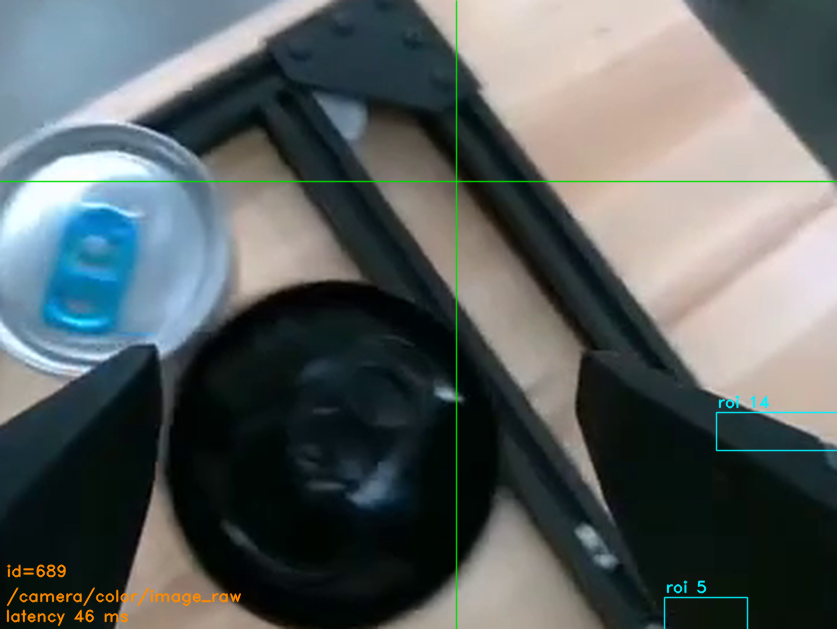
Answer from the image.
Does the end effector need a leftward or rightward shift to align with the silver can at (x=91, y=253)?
My answer: left.

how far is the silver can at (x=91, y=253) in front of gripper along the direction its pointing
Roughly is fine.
Roughly 4 centimetres.

